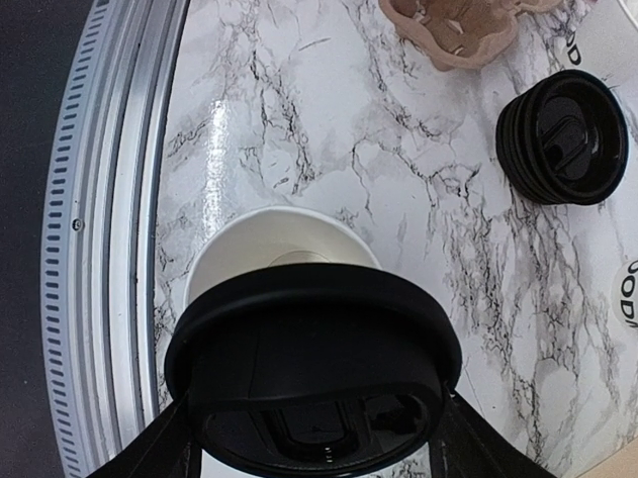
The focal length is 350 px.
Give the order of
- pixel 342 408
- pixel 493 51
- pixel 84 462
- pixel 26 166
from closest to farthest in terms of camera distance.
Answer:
pixel 342 408
pixel 493 51
pixel 84 462
pixel 26 166

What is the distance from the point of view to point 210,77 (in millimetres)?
261

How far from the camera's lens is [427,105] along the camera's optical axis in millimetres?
255

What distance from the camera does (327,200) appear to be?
25.1 centimetres

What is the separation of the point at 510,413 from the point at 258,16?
405 mm

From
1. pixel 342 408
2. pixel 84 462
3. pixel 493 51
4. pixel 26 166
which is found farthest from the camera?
pixel 26 166

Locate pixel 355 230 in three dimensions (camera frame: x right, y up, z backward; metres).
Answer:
(0.026, 0.006, -0.248)

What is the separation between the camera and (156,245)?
25.1 centimetres

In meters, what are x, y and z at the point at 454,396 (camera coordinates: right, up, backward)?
(0.036, -0.042, -0.082)

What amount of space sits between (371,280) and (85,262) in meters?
0.28

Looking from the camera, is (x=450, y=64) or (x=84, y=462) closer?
(x=450, y=64)

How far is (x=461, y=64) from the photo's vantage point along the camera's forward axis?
0.693ft

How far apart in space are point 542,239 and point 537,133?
105mm

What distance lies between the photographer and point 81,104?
26.5 cm

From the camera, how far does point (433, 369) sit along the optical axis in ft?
0.26

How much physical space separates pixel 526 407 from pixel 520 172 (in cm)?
19.3

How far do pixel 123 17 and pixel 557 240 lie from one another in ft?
1.52

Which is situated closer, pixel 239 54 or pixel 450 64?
pixel 450 64

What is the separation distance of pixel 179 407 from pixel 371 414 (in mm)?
49

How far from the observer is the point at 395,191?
25.0 cm

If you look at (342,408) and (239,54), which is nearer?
(342,408)

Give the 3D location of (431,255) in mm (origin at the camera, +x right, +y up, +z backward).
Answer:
(82, -12, -246)

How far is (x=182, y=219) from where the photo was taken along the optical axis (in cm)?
25.2
